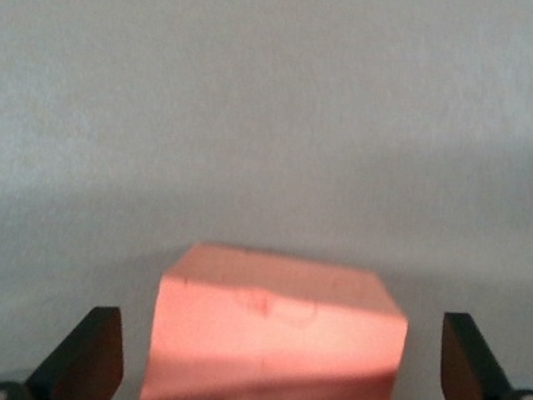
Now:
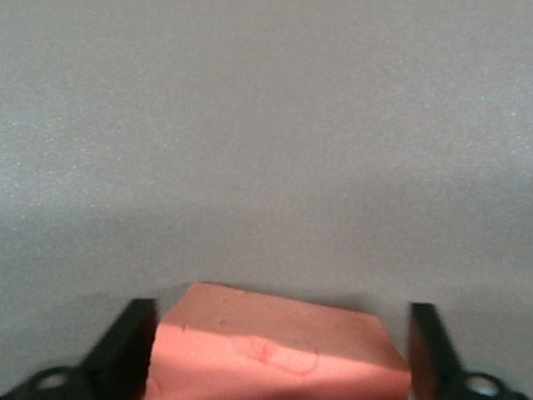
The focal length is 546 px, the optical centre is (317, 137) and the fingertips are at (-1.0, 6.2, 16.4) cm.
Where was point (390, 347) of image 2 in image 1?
[387, 299]
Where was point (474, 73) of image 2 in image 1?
[470, 34]
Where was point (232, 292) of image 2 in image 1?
[233, 251]
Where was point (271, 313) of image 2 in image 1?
[271, 269]
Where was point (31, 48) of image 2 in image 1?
[28, 16]
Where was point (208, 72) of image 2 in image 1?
[204, 37]
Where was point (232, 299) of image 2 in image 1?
[233, 257]
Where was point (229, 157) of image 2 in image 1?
[227, 121]
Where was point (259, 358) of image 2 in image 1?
[260, 308]
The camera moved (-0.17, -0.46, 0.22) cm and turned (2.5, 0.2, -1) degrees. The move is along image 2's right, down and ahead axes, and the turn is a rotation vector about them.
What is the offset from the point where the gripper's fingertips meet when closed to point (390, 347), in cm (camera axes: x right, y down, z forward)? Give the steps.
In image 1: (387, 299)
Lens distortion: small
Corrected for the turn = (387, 299) rotated by (-2.5, -0.2, 1) degrees = (383, 326)
Shift in y = 326 - 347 = -21 px
Pixels from centre = 326 - 137 = 189 px
Depth = (focal length · move down - pixels from centre · move ahead) / shift = (546 · (-0.46) - 189 · 0.22) / (-21) = (-251.16 - 41.58) / (-21) = -292.74 / (-21) = 13.9 cm
Right of the camera = (x - centre x) · depth / focal length = (390 - 317) · 13.9 / 546 = 1.9 cm
Down from the camera = (y - centre y) · depth / focal length = (347 - 137) · 13.9 / 546 = 5.3 cm
Offset = (right, down, depth) - fingertips = (1.9, 5.3, 13.9) - (-1.0, 6.2, 16.4) = (2.9, -0.9, -2.5) cm
Between the fingers? maybe
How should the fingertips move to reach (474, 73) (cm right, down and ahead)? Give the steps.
In image 1: (470, 34)
Lens distortion: small
Corrected for the turn = (470, 34) rotated by (-2.5, -0.2, 1) degrees = (468, 61)
Shift in y = 61 - 73 = -12 px
Pixels from centre = 61 - 137 = -76 px
Depth = (focal length · move down - pixels from centre · move ahead) / shift = (546 · (-0.46) - (-76) · 0.22) / (-12) = (-251.16 - (-16.72)) / (-12) = -234.44 / (-12) = 19.5 cm
Right of the camera = (x - centre x) · depth / focal length = (474 - 317) · 19.5 / 546 = 5.6 cm
Down from the camera = (y - centre y) · depth / focal length = (73 - 137) · 19.5 / 546 = -2.3 cm
Offset = (right, down, depth) - fingertips = (5.6, -2.3, 19.5) - (-1.0, 6.2, 16.4) = (6.6, -8.5, 3.1) cm
Between the fingers? no
